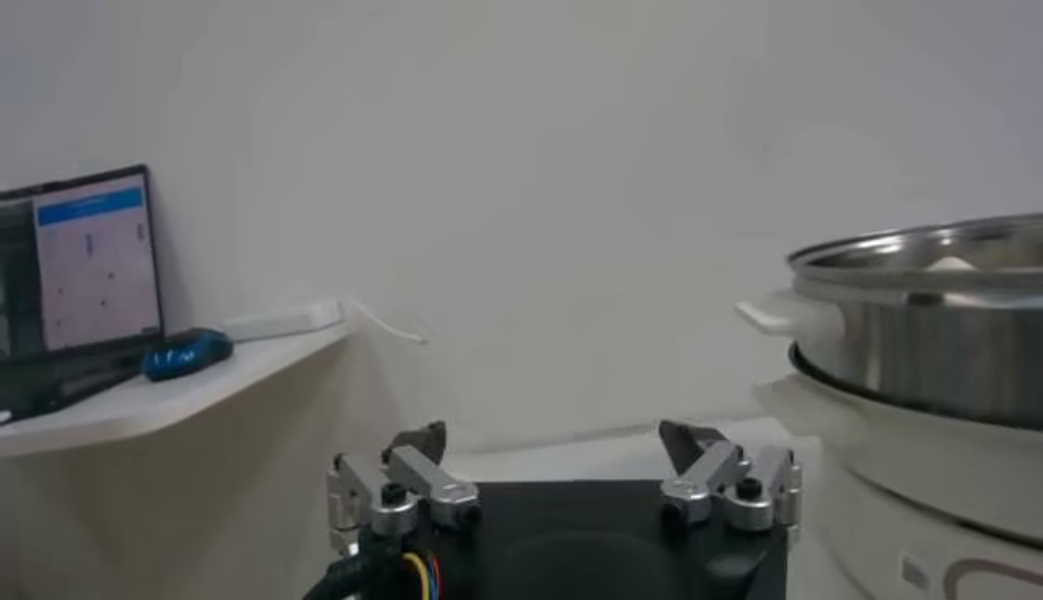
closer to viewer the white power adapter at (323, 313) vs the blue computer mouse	blue computer mouse
